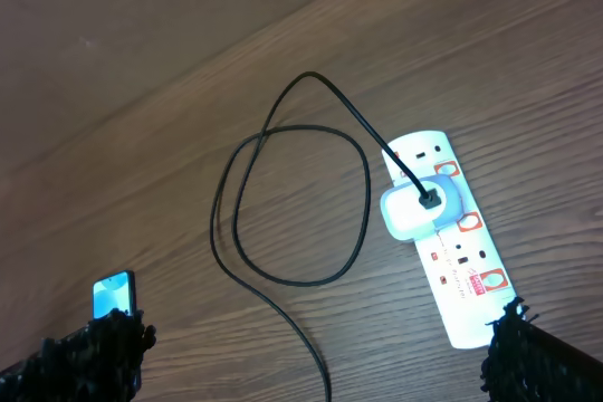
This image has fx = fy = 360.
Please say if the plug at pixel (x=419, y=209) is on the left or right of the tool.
Right

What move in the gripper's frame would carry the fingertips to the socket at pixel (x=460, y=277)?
Right 123 millimetres; down 124 millimetres; forward 191 millimetres

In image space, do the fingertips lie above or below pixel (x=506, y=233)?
Below

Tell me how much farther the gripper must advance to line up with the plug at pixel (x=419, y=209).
213 millimetres

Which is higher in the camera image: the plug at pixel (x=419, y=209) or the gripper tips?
The plug at pixel (x=419, y=209)

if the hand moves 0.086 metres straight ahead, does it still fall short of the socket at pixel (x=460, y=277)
Yes

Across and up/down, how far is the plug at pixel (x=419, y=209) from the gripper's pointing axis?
Right 86 millimetres; down 68 millimetres

